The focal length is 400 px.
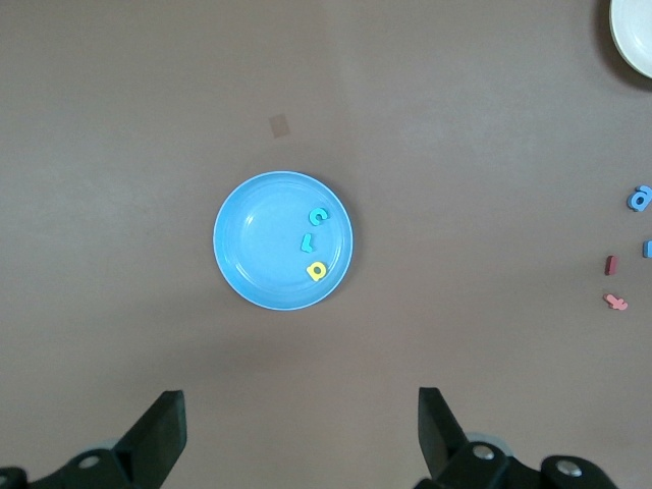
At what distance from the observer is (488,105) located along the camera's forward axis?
0.545 m

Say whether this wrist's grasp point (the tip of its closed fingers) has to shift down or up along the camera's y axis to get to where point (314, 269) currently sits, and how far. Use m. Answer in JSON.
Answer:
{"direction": "up", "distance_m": 0.033}

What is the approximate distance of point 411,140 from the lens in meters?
0.554

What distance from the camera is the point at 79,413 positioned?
0.624m

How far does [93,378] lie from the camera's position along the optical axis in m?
0.616

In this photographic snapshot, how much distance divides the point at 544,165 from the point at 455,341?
0.284 meters

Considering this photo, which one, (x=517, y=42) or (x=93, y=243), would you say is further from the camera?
(x=93, y=243)

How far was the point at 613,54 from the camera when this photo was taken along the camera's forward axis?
1.746 feet

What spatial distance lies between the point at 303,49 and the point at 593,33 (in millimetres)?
393

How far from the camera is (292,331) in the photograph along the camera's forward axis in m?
0.596

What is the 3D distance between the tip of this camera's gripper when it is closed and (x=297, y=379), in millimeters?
464

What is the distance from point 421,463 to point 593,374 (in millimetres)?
295

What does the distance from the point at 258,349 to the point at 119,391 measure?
9.21 inches

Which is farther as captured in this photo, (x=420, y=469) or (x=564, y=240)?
(x=420, y=469)

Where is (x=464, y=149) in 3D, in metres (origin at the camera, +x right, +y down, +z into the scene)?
(0.190, -0.140, 0.554)

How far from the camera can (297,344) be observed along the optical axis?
1.963ft

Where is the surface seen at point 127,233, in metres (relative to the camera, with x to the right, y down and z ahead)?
(-0.299, -0.023, 0.584)

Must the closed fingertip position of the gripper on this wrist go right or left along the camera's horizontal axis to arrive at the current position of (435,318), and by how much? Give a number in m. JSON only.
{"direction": "right", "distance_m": 0.168}

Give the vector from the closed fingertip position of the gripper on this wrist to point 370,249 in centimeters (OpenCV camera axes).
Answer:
(7.0, -6.2, 41.2)

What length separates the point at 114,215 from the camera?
22.86 inches

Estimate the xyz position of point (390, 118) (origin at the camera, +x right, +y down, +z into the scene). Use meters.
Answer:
(0.086, -0.182, 0.551)

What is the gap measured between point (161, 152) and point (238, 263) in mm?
195

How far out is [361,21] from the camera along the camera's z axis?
1.754 ft

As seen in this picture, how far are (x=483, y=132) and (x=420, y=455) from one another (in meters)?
0.498

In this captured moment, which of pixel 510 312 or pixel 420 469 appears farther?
pixel 420 469
